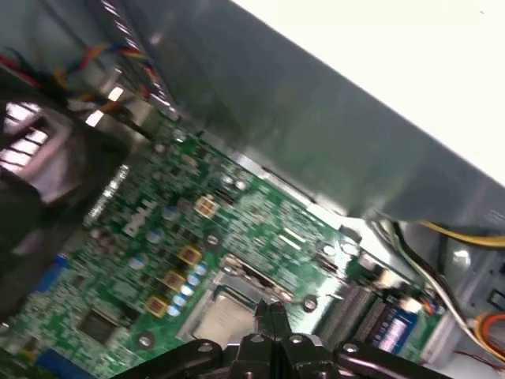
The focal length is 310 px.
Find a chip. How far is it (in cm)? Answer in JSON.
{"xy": [97, 327], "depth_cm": 19.1}
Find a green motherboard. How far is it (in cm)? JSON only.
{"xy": [188, 238], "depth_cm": 19.9}
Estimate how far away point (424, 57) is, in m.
0.065
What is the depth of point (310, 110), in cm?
8.9
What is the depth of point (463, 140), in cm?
6.4
